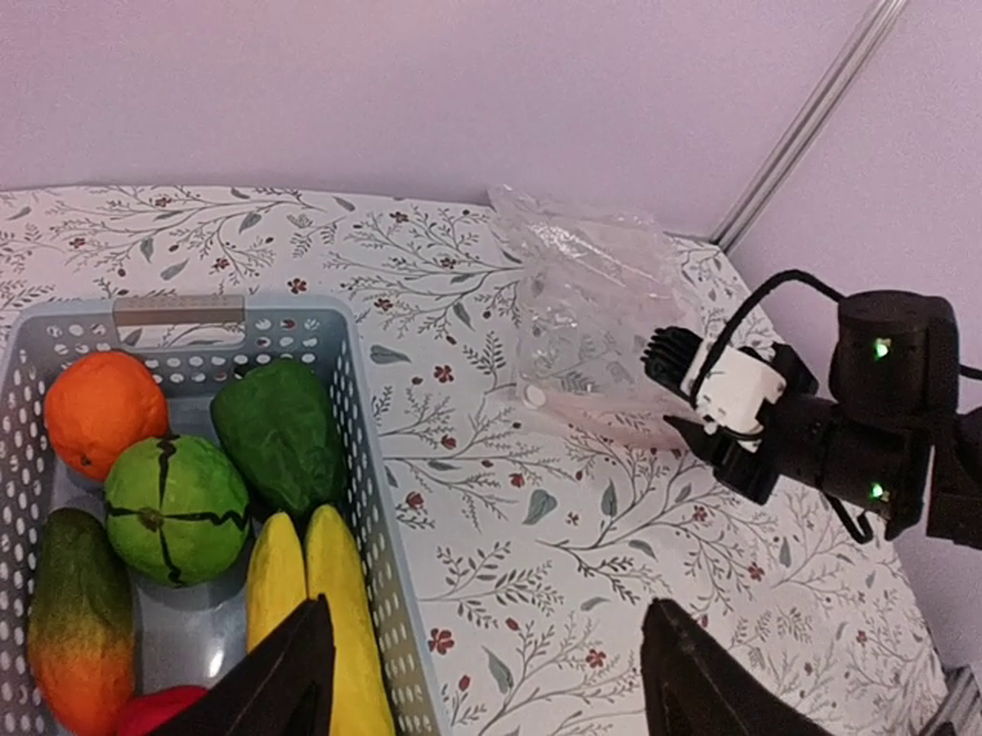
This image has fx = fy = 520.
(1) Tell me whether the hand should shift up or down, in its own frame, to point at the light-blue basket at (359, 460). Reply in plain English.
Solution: In the gripper frame, pointing straight at the light-blue basket at (359, 460) requires the gripper to move down.
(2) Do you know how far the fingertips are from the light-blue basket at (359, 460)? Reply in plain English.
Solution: The distance separating the light-blue basket at (359, 460) from the fingertips is 18.7cm.
